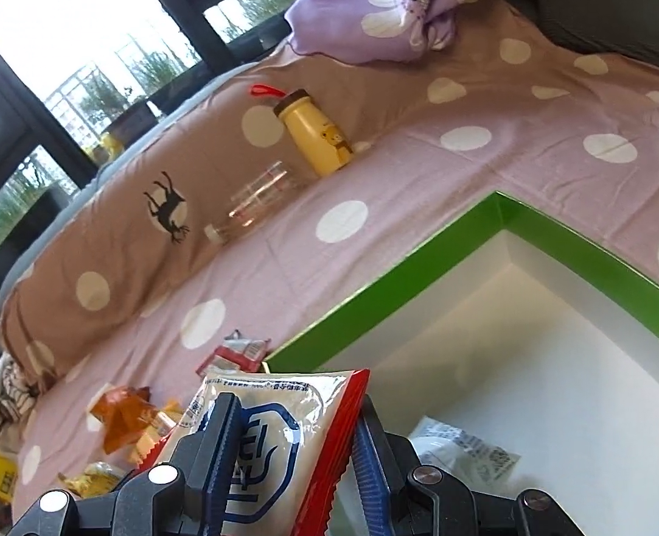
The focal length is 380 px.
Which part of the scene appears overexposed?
The view through the window
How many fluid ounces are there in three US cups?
24 fluid ounces
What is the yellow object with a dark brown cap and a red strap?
A bottle
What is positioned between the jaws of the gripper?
A cream packet with red edges
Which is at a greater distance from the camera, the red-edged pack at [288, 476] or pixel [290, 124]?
Pixel [290, 124].
